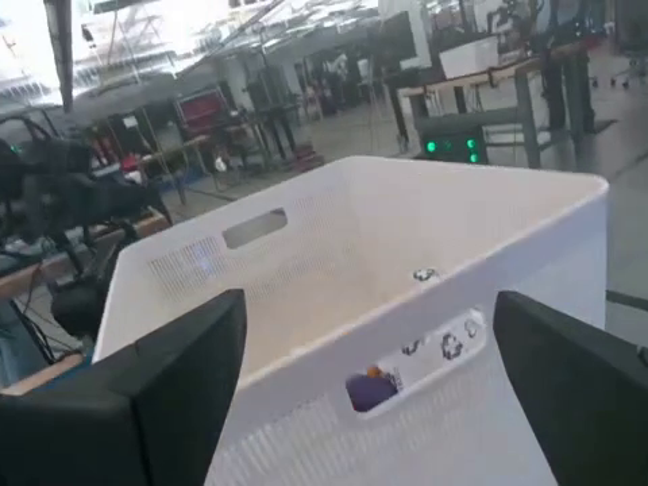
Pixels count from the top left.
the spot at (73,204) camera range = 0.6 metres
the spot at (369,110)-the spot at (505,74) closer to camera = The spot at (505,74)
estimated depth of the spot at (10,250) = 1.7 metres
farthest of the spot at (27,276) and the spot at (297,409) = The spot at (27,276)
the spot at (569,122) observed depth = 3.6 metres
